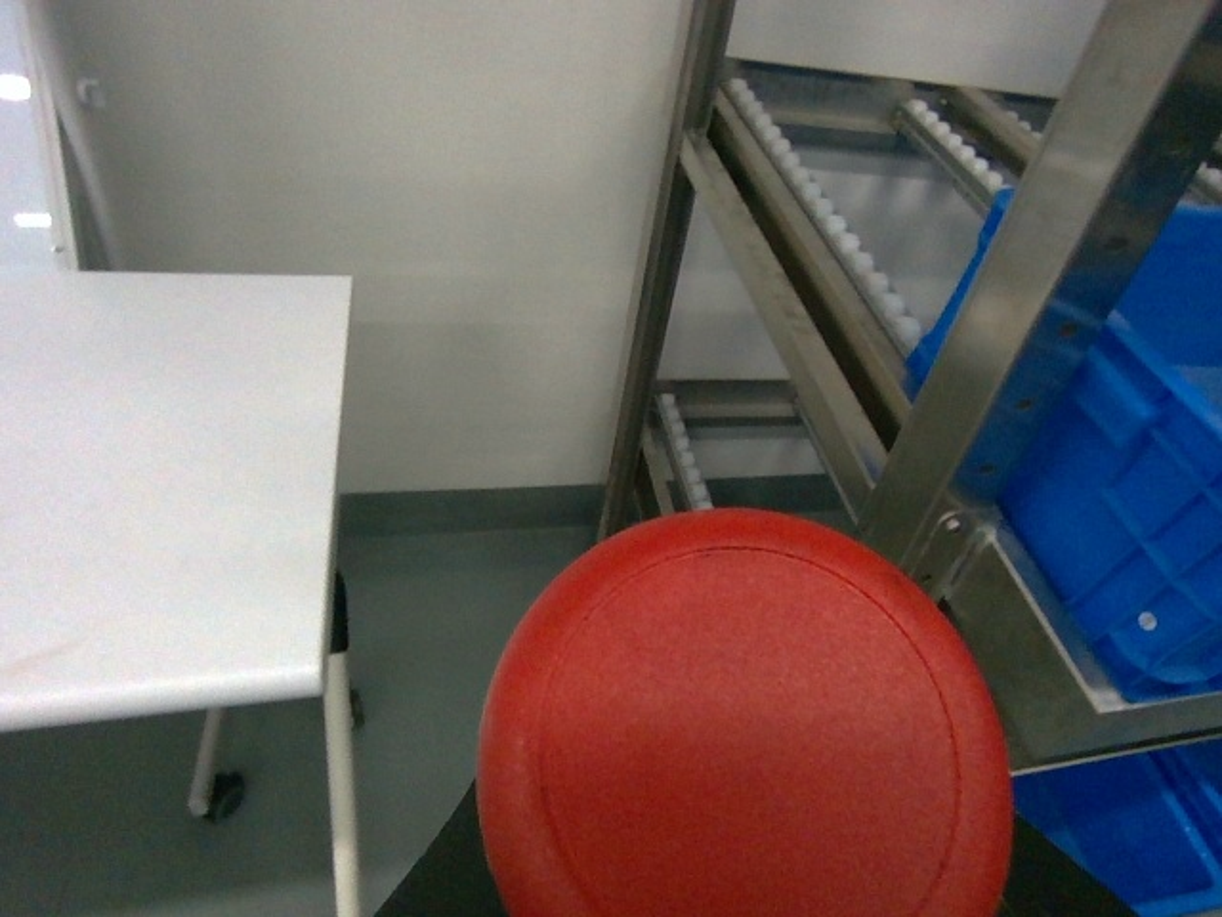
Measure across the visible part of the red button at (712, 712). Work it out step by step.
Physical span: about 4.5 cm
Edges: (484, 712), (995, 712)
Apparent span = 995 - 484 = 511 px
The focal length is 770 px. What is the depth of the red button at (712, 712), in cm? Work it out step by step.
Distance = focal length * physical span / apparent span = 770 * 4.5 / 511 = 6.8 cm
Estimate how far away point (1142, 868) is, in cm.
89.3
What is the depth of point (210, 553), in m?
0.497
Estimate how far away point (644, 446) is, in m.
1.280
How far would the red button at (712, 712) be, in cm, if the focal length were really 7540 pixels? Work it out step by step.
Distance = focal length * physical span / apparent span = 7540 * 4.5 / 511 = 66.4 cm
